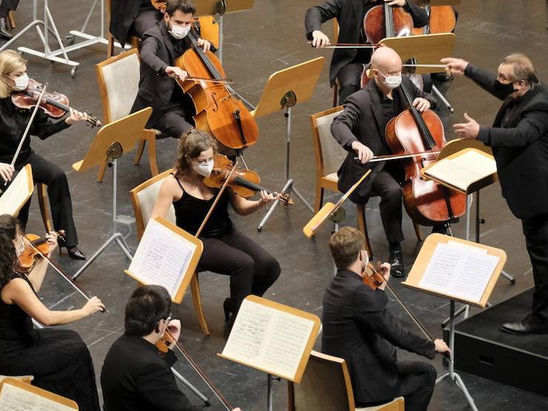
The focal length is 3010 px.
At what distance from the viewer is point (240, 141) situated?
727 inches

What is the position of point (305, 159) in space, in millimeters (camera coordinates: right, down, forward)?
(208, -308, 20066)

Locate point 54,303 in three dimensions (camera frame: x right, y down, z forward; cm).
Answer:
(-122, 54, 1669)

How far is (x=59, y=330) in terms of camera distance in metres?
14.1

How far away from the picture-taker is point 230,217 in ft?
55.8

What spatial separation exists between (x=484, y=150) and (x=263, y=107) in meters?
1.47

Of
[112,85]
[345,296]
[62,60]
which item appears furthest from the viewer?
[62,60]

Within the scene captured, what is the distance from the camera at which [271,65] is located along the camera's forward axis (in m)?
22.6

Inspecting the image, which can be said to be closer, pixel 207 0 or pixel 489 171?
pixel 489 171

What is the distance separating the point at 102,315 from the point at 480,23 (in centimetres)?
839

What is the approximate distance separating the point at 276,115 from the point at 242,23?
9.97 ft

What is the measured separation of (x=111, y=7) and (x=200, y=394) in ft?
23.6

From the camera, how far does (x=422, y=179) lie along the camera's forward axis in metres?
16.8

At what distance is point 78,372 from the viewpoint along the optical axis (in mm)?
13971

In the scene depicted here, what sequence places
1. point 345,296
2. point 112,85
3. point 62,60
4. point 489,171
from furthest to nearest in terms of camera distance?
point 62,60
point 112,85
point 489,171
point 345,296

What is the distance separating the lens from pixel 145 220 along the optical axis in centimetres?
1617

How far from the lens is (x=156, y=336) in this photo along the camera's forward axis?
1203cm

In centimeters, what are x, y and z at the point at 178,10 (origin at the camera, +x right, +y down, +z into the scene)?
(-59, -121, 1859)

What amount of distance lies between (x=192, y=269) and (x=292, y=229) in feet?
11.9

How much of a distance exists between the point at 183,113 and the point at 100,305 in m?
5.42

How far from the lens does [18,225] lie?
13.9 metres

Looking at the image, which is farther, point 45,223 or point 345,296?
point 45,223
